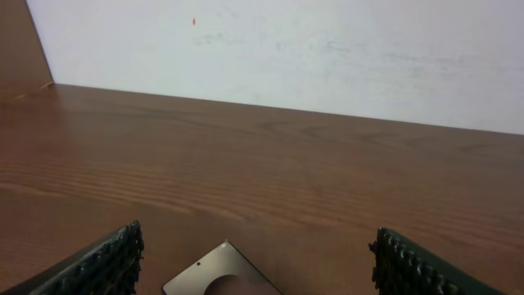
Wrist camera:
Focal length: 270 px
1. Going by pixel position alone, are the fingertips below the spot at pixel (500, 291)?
No.
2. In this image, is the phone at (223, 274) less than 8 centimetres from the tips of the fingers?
No.
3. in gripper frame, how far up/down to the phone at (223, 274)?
14.4 centimetres down.
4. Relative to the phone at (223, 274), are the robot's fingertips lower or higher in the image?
Higher.
